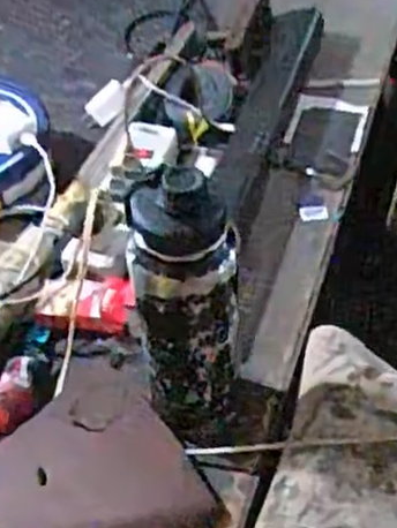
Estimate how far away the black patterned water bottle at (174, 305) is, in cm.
67.4
